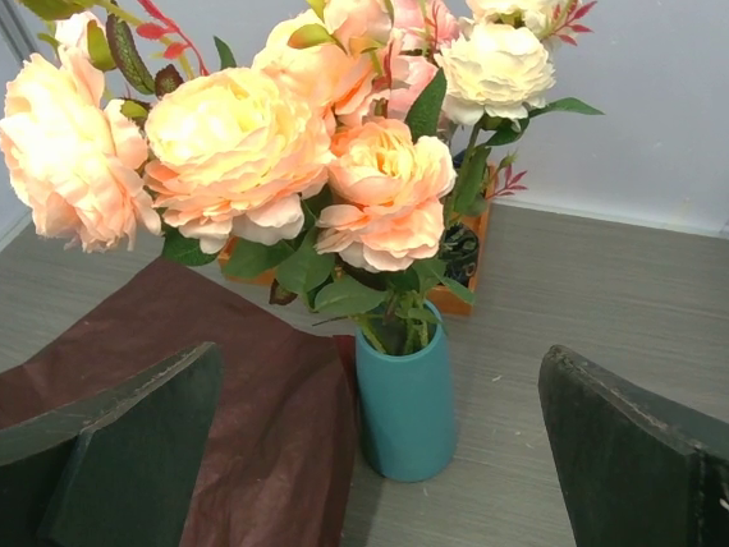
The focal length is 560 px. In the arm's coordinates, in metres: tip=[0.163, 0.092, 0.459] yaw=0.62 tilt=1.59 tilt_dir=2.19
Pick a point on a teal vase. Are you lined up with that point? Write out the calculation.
Teal vase: pixel (406, 382)
Where the gripper would land if it went straight down: below the picture
Offset right in the picture ≈ 0.005 m
Offset up in the picture ≈ 0.153 m
Picture right, in the arm's axes = (cos(yaw), sin(yaw)) = (cos(0.62), sin(0.62)) = (0.814, 0.581)
Picture up, in the arm's axes = (-sin(yaw), cos(yaw)) = (-0.581, 0.814)
Move = offset right · picture right + offset up · picture up = 0.005 · (0.814, 0.581) + 0.153 · (-0.581, 0.814) = (-0.085, 0.127) m
Target = tip + move = (0.163, 0.092) + (-0.085, 0.127) = (0.078, 0.219) m
Length of the move = √((-0.085)² + 0.127²) = 0.153 m
Lined up (within 0.02 m)? 0.153 ≥ 0.02, so no
